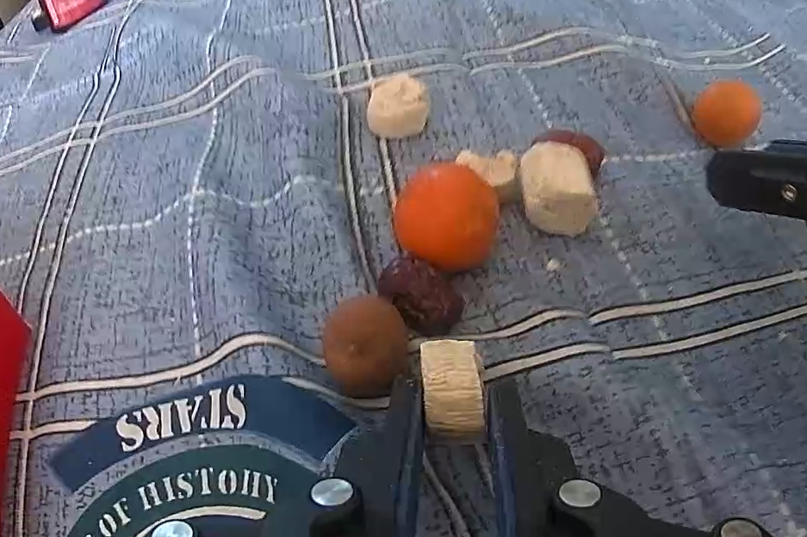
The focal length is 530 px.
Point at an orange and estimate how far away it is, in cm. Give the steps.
Location: (449, 209)
Endpoints: (397, 198), (496, 233)
Size in the image = √((496 − 397)² + (233 − 198)²) = 105 px
True size ≈ 3.1 cm
Depth = focal length × true size / size in the image = 530 × 3.1 / 105 = 15.6 cm
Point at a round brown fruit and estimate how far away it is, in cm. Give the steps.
Location: (363, 333)
Endpoints: (365, 295), (365, 396)
Size in the image = 396 − 295 = 101 px
True size ≈ 2.7 cm
Depth = focal length × true size / size in the image = 530 × 2.7 / 101 = 14.2 cm
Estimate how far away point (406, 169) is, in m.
0.200
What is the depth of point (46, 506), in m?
0.111
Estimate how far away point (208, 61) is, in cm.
24.9
